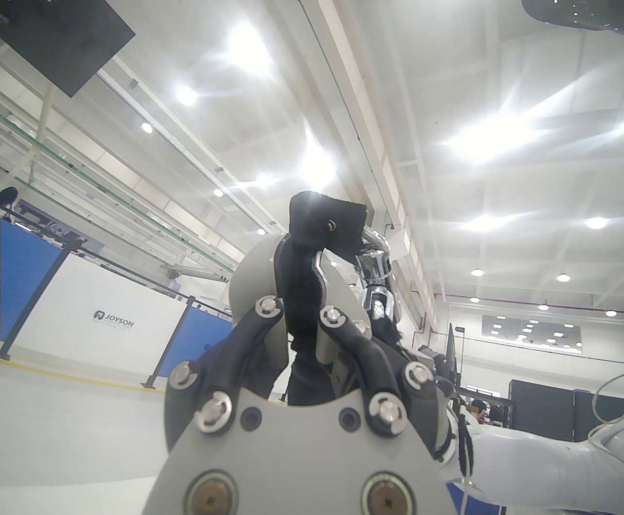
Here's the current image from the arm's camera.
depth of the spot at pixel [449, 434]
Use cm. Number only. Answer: 21.6
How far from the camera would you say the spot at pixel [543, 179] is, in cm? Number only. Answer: 375.4
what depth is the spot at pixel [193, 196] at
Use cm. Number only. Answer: 551.6
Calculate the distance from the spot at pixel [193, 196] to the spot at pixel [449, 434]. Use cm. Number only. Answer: 618.9
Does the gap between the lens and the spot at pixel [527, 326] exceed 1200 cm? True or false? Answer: false
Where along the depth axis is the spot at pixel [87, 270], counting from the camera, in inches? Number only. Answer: 89.8
